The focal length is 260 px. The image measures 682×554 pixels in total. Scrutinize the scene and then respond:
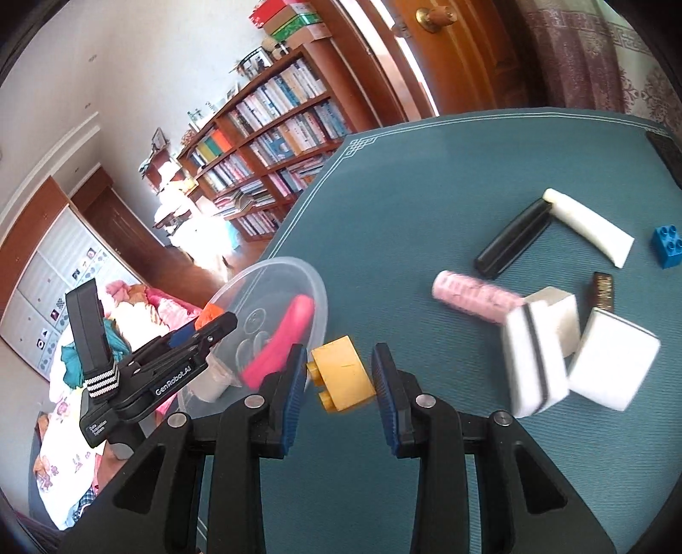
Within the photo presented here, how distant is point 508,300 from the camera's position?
15.1 centimetres

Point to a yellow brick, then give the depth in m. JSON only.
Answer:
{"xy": [343, 375], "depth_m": 0.109}

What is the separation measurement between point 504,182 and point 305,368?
293 mm

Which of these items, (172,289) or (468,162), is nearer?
(468,162)

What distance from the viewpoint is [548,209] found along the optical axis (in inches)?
6.59

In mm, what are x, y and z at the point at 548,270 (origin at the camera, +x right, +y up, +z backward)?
(176, 11, -164)

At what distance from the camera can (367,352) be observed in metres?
0.216

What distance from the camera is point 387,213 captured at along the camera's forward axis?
1.042 ft

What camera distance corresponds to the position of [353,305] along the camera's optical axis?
25.6 cm

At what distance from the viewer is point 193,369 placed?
161 millimetres

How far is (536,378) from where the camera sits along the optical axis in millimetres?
101

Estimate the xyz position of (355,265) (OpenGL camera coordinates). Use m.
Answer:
(0.021, 0.021, -0.290)

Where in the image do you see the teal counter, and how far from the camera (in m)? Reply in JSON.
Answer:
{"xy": [405, 205], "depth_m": 0.308}

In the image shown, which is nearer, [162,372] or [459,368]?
[162,372]

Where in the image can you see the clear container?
(318,294)

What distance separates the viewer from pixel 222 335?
21.2 cm

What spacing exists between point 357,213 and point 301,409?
0.256 m

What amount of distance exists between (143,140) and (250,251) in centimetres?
195.4

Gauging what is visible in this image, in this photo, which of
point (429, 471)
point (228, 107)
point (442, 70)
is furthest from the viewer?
point (228, 107)

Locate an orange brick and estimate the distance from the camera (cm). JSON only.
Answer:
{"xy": [209, 311], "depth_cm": 24.7}

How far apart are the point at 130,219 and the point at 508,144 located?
545.8 cm
